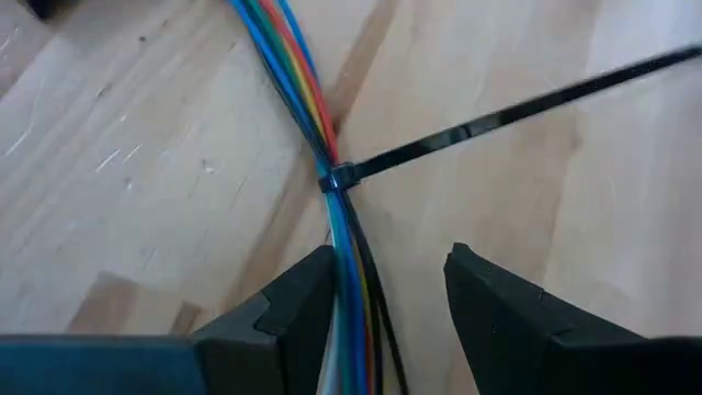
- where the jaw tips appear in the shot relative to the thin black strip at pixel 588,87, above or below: below
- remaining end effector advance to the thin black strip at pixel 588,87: 50 mm
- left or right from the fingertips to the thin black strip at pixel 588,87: right
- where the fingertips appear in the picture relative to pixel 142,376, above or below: above
